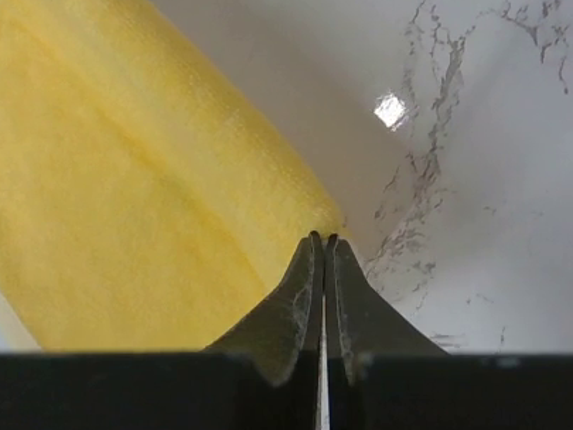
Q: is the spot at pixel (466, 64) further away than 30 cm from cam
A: no
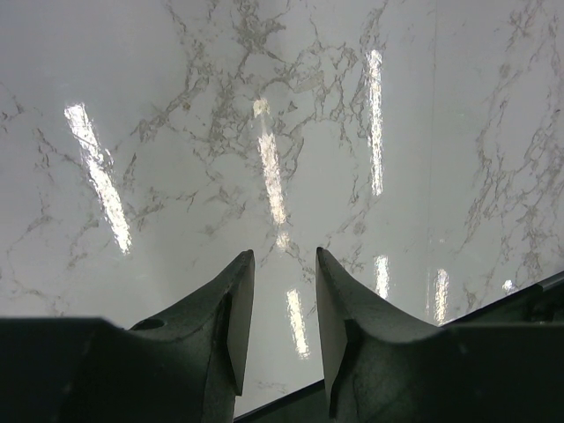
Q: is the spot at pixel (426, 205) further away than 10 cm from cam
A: yes
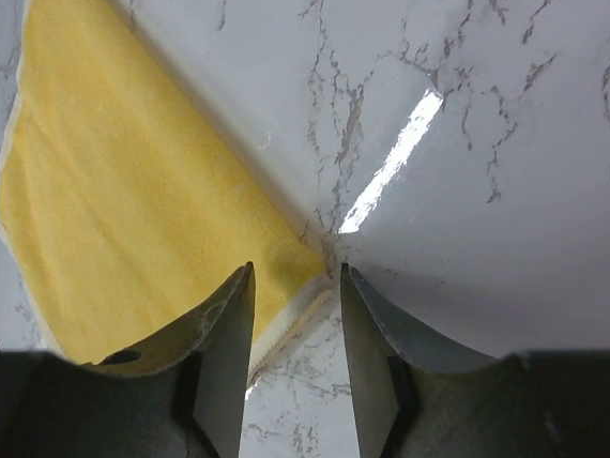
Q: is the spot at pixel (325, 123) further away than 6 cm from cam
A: yes
